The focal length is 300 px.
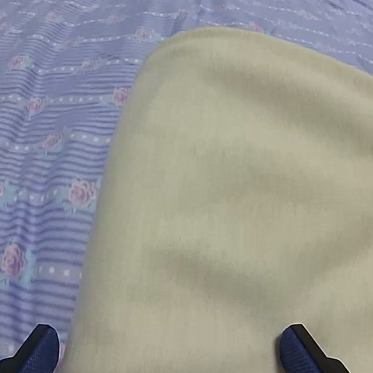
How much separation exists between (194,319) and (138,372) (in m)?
0.029

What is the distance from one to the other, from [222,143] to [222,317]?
0.078m

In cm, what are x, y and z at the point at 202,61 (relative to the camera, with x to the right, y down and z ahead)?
(1.0, -7.3, 16.4)

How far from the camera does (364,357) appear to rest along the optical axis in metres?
0.103

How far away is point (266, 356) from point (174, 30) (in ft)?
1.077

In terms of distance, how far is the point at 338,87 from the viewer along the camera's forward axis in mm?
159

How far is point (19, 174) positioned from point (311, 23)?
426 millimetres

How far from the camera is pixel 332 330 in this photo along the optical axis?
10.8cm

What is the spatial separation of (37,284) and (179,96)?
0.428 ft

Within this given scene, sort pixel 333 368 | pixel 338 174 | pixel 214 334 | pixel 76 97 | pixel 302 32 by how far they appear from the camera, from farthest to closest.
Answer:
pixel 302 32 > pixel 76 97 > pixel 338 174 > pixel 214 334 > pixel 333 368

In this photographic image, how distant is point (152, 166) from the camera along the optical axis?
0.134 metres

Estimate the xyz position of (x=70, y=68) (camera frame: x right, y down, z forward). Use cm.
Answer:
(-11.3, -12.5, 27.3)

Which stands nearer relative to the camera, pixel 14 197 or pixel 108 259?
pixel 108 259

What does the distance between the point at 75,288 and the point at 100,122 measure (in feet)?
0.425

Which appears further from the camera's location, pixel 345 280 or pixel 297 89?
pixel 297 89

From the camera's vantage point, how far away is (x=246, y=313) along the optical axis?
0.108 meters

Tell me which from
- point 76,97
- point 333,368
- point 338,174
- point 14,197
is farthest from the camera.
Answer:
point 76,97

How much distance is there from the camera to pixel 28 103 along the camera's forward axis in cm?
24.1

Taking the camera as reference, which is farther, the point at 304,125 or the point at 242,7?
the point at 242,7

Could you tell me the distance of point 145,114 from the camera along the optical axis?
15.0cm

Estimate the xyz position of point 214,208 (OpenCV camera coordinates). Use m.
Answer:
(0.012, 0.009, 0.127)

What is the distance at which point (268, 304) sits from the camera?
111 millimetres

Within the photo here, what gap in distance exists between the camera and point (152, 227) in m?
0.119
